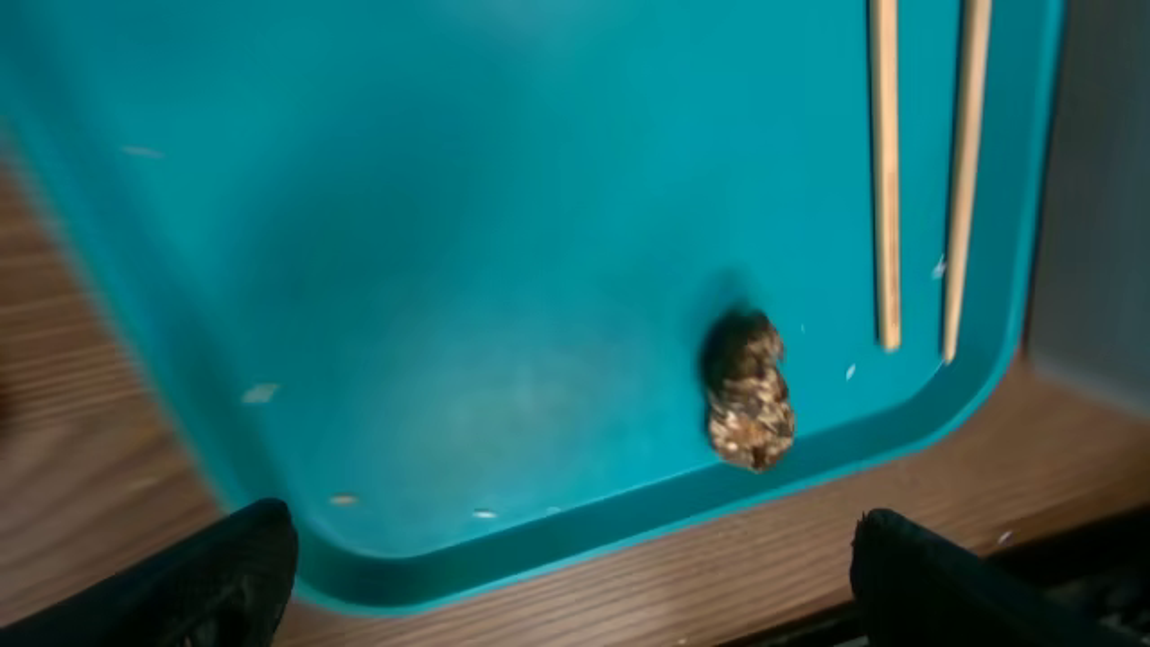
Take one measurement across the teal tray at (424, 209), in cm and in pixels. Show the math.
Physical size ≈ 31.5 cm
Edges: (105, 306), (1023, 306)
Apparent size = 1023 - 105 = 918 px
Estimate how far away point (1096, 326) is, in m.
0.22
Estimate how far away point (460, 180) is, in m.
0.18
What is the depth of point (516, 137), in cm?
18.0
